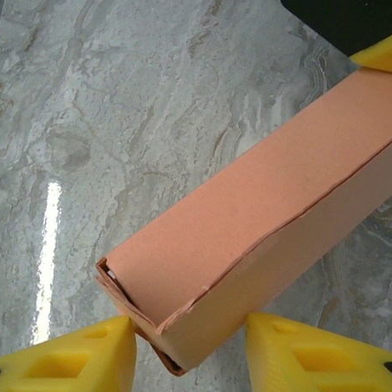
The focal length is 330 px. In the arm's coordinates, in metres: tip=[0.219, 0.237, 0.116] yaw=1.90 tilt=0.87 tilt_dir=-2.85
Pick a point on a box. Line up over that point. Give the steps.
Box: pixel (272, 204)
Going straight down, the gripper lands at: (191, 330)
Error right in the image: about 0.024 m
Error up in the image: about 0.034 m
Image right, in the arm's axes = (cos(yaw), sin(yaw)) = (cos(1.90), sin(1.90)) = (-0.323, 0.946)
Image up, in the arm's axes = (-sin(yaw), cos(yaw)) = (-0.946, -0.323)
Move = error right * image right + error up * image up = 0.024 * (-0.323, 0.946) + 0.034 * (-0.946, -0.323) = (-0.040, 0.012) m
Target = tip + move = (0.219, 0.237) + (-0.040, 0.012) = (0.179, 0.249) m
Length of the move = sqrt((-0.040)^2 + 0.012^2) = 0.042 m
Lined up before the move (within 0.02 m)? 0.042 >= 0.02, so no
